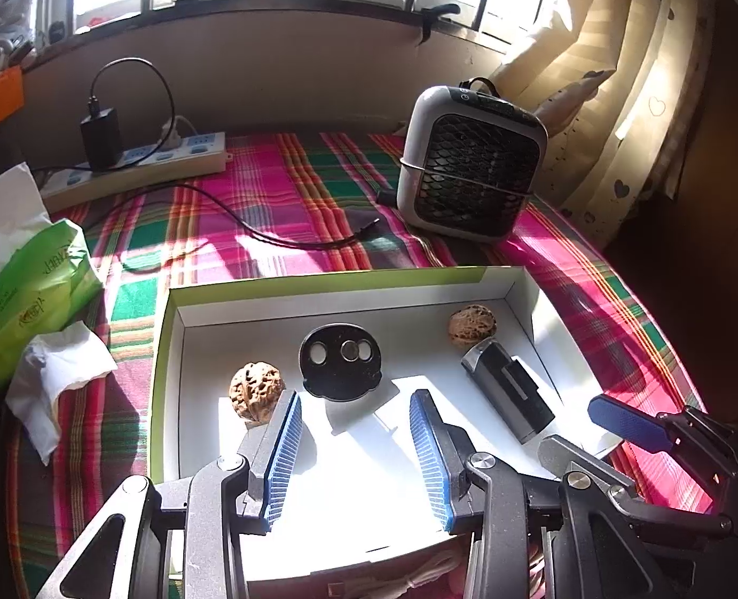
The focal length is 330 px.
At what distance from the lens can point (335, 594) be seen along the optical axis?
0.098 meters

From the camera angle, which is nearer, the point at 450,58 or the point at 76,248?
the point at 76,248

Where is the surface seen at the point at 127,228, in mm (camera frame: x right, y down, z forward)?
(-222, -70, 240)

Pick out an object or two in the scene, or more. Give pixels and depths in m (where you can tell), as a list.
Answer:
- power strip [144,168]: 0.276 m
- white tray [171,378]: 0.144 m
- black disc [340,360]: 0.168 m
- white cable [398,586]
- slant [510,392]: 0.170 m

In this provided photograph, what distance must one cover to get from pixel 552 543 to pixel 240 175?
0.383m

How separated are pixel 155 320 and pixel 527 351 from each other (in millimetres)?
257

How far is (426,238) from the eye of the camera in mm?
285

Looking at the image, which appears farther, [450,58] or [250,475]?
[450,58]

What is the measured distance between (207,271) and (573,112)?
0.583 meters

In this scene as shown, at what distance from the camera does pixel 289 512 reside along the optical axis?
0.411ft

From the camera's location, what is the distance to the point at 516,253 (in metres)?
0.306

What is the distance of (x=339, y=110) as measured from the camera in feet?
1.571

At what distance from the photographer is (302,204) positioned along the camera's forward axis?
0.973 ft

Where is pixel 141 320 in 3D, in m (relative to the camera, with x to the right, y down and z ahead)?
(-0.149, 0.012, 0.179)

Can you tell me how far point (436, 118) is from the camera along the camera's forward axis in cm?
21.8

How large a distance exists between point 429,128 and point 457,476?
0.235 m

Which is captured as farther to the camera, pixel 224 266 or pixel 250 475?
pixel 224 266

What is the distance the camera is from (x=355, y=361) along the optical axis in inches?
6.74
